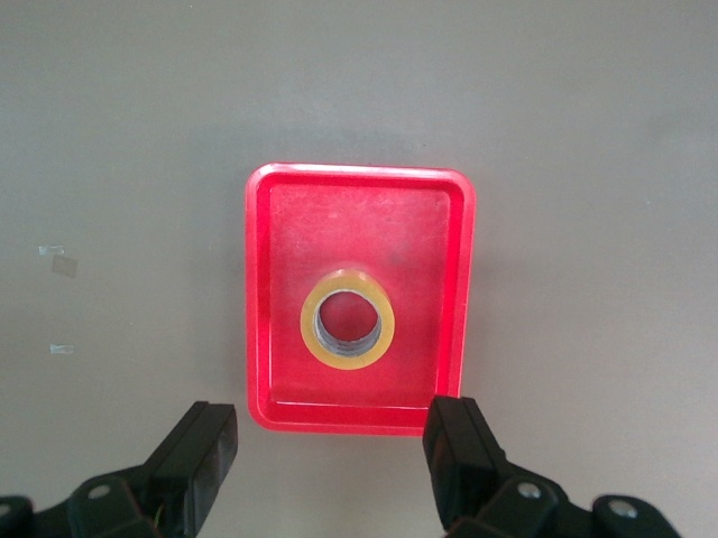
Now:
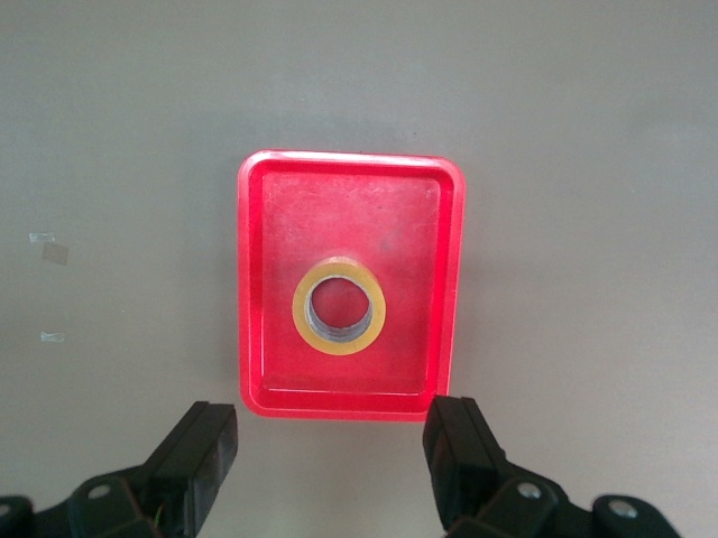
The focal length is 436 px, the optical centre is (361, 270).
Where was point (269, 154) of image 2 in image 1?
[277, 166]
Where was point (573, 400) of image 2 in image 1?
[586, 415]
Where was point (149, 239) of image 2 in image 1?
[157, 251]
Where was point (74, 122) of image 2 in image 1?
[83, 136]
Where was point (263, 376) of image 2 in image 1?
[270, 389]
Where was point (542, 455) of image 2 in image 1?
[554, 470]
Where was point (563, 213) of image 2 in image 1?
[576, 225]
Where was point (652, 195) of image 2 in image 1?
[668, 206]
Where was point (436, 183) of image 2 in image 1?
[446, 195]
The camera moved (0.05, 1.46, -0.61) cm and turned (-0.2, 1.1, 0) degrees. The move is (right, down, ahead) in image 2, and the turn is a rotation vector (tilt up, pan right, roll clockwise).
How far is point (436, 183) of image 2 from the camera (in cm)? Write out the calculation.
In image 1: (446, 195)
Lens distortion: small
Corrected for the turn = (446, 195) rotated by (0.2, -1.1, 0) degrees = (437, 194)
Disparity in y = 194 - 183 = 11 px
Pixels from centre = 194 - 270 = -76 px
Depth = (focal length * move down - pixels from centre * move ahead) / disparity = (436 * 1.46 - (-76) * (-0.61)) / 11 = (636.56 - 46.36) / 11 = 590.2 / 11 = 53.7 cm
